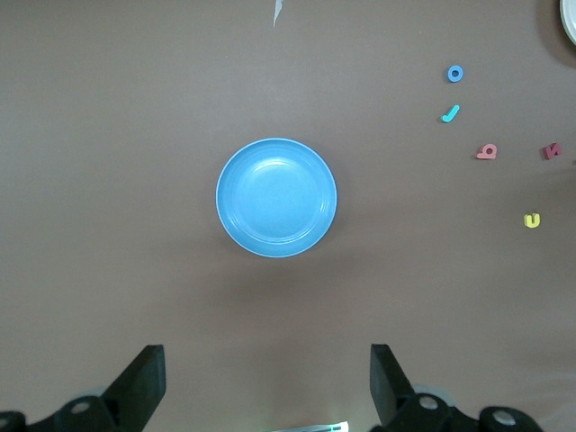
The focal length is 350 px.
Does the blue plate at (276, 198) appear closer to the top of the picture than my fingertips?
Yep
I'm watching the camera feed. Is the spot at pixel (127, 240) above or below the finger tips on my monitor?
Above
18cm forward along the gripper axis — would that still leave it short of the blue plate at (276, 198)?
Yep
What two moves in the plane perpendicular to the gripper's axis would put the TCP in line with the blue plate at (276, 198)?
Left 1.4cm, up 6.1cm
